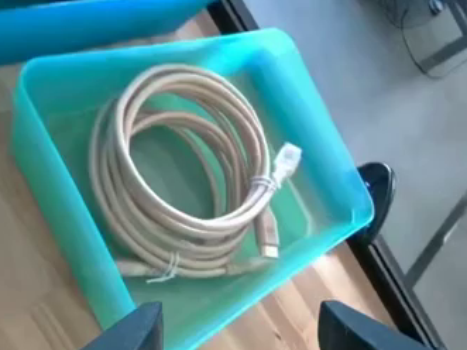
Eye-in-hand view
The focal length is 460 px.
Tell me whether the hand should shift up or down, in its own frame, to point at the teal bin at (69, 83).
up
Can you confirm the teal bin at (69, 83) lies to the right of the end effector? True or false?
false
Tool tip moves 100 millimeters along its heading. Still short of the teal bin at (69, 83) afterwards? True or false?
true
